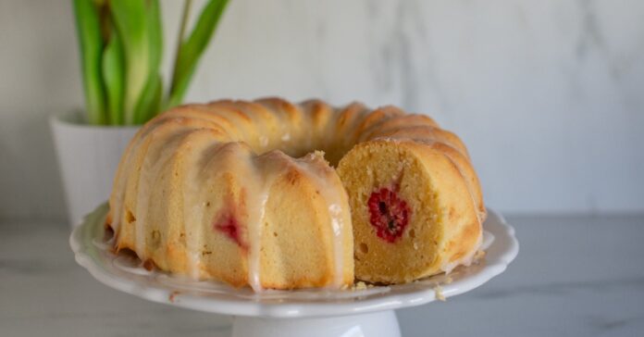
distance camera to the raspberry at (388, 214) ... 36 in.
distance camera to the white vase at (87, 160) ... 46 in.
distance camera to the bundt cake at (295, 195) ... 35 in.
